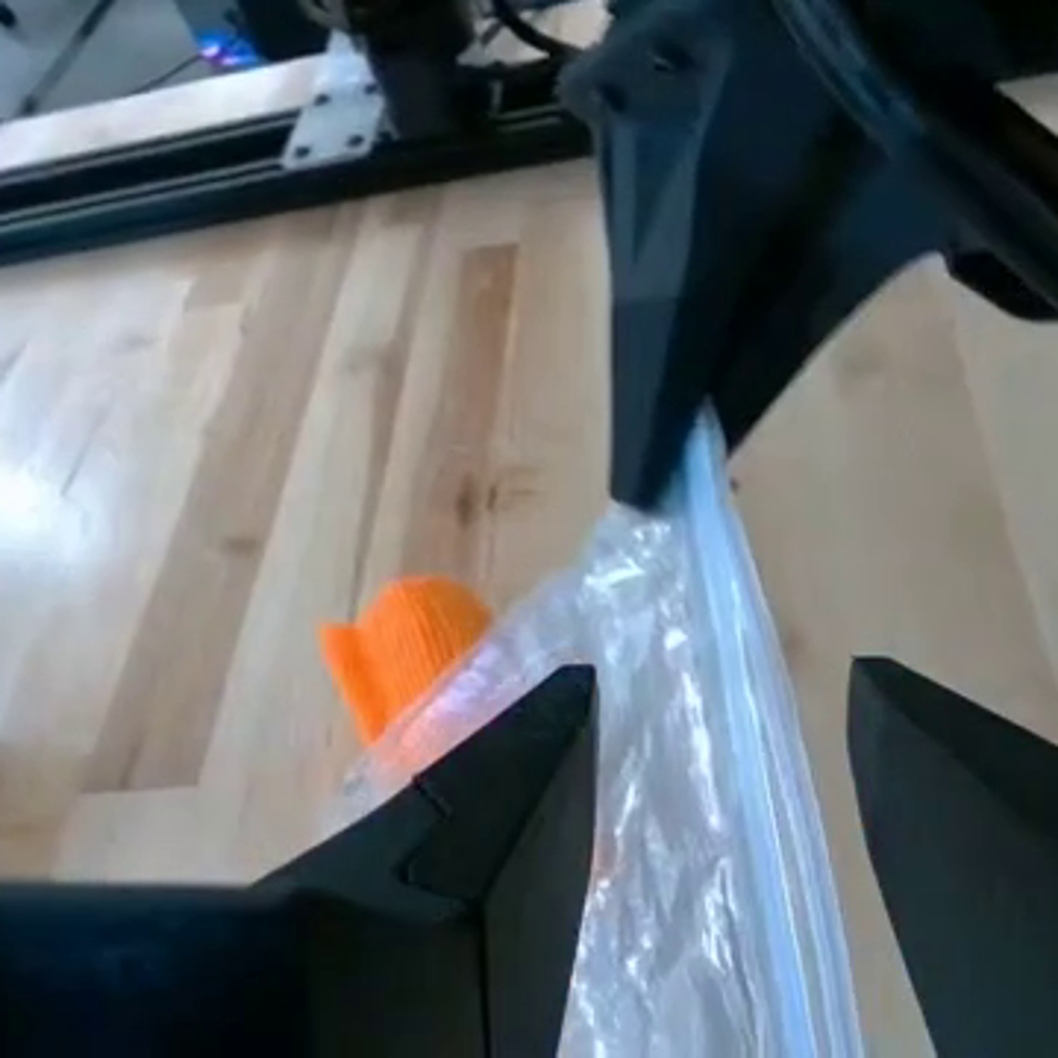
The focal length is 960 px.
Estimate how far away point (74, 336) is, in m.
0.483
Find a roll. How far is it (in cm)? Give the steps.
Pixel: (401, 653)
Edge pixels: (339, 693), (463, 585)
Size in pixels = √((463 - 339)² + (693 - 585)²) = 164 px
True size ≈ 4.7 cm
Depth = focal length · true size / size in pixels = 960 · 4.7 / 164 = 27.5 cm
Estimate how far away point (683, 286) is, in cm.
15.5
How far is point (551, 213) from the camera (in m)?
0.464
